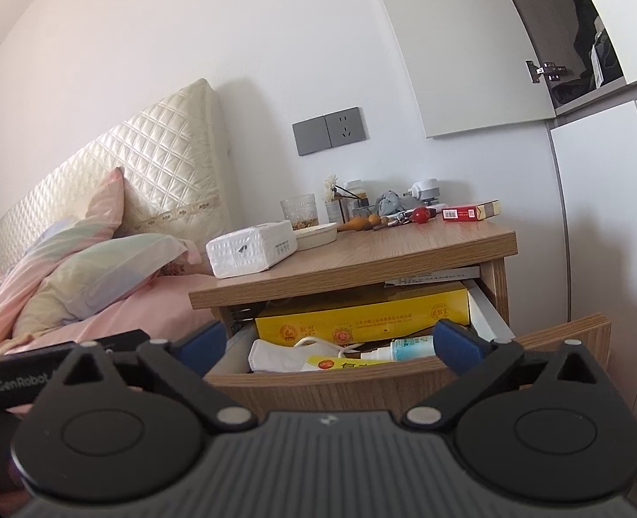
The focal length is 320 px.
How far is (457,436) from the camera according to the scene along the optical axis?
0.051 metres

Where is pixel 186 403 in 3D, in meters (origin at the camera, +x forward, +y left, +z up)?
(0.062, 0.029, -0.032)

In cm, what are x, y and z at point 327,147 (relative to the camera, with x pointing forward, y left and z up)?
(76.2, -2.2, 27.1)

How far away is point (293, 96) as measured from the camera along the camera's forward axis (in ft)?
2.470

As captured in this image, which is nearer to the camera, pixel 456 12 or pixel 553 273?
pixel 456 12

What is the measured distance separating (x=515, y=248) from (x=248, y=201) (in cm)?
68.3

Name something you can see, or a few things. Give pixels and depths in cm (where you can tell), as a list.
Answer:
- red box [471,212]: 42.6 cm
- small spray bottle [405,349]: 34.9 cm
- yellow packet [338,363]
- long yellow box [364,319]: 39.6 cm
- bedside table [368,254]
- tissue pack [251,252]: 42.4 cm

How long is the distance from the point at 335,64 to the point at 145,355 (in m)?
0.819

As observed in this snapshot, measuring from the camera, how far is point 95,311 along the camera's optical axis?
464mm

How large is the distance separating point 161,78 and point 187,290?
709 mm

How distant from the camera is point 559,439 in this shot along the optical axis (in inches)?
1.66

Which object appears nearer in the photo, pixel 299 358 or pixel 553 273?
pixel 299 358

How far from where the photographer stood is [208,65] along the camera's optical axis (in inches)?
30.79

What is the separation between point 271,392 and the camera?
0.187m

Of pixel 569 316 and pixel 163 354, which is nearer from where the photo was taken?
pixel 163 354

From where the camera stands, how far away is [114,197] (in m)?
0.741

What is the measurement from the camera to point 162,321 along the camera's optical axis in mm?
480

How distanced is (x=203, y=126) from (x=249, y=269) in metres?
0.500
